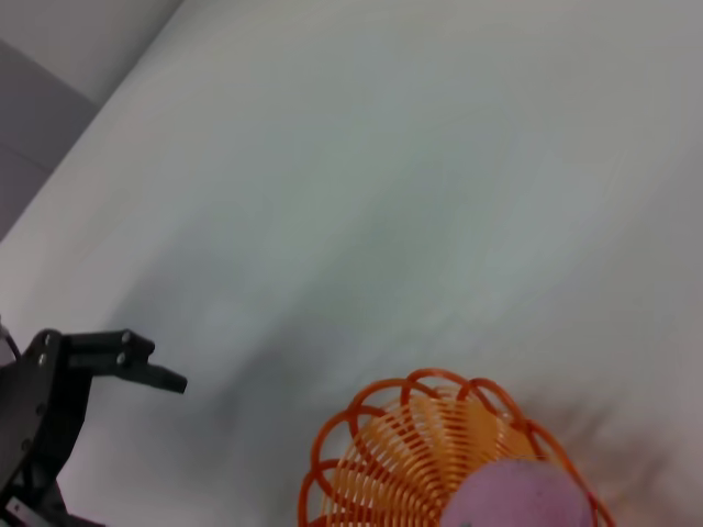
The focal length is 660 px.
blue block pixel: Not found
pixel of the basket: (x=401, y=455)
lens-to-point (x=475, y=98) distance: 39 cm
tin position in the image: Tin not visible
